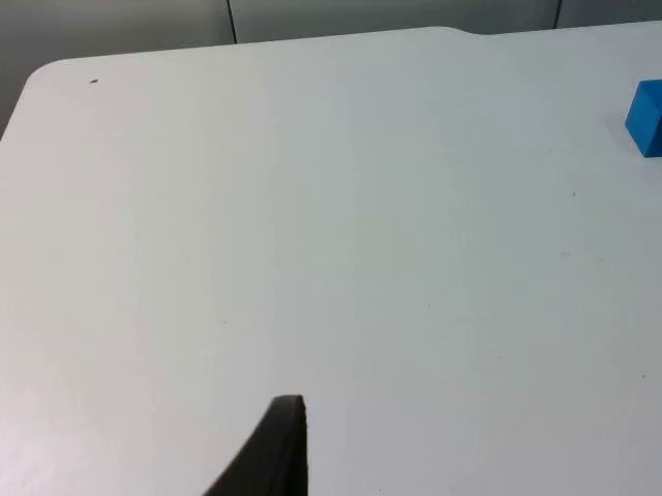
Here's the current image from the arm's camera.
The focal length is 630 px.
(1) How far away from the viewer does the point at (375, 310) sit?
Solution: 0.494m
(2) How far off is the point at (393, 85) from the point at (67, 185)?
Solution: 0.351m
(3) Q: distance between the point at (204, 84) and the point at (490, 218)?
Solution: 0.364m
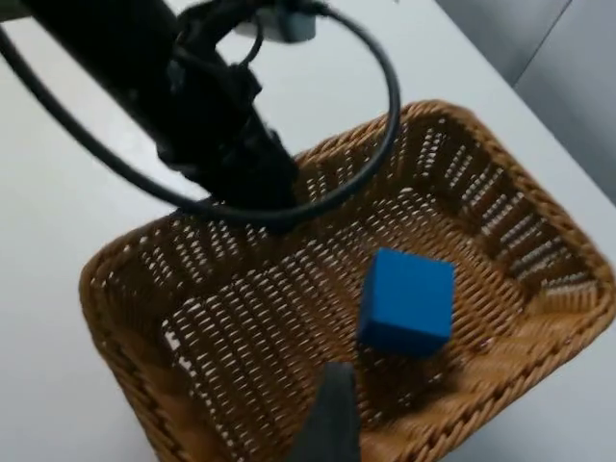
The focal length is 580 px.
(4) How far away from the viewer does the point at (432, 31) sit?
Solution: 0.761m
(5) How far off is the basket at (481, 144) from the point at (36, 122)?
Solution: 0.407m
(6) Q: distance between the point at (295, 406) and the point at (170, 257)?
Solution: 0.134m
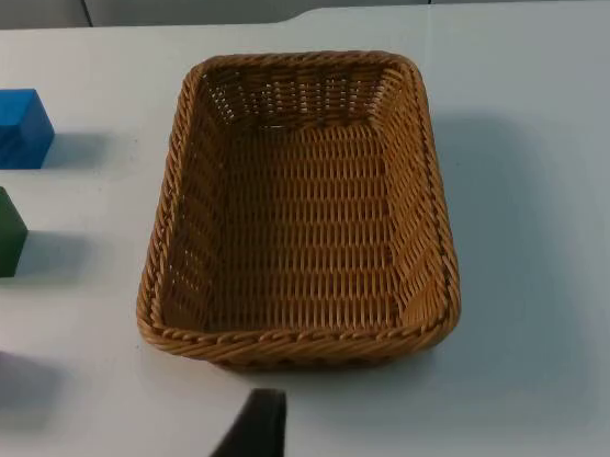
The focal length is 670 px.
(7) How far away from the viewer does the blue cube at (9, 127) sit?
Solution: 0.574m
(8) How far off is the blue cube at (9, 127) from the point at (41, 381)?
Solution: 0.234m
(9) Q: distance between the point at (486, 166) and the point at (431, 36)?
Solution: 0.209m
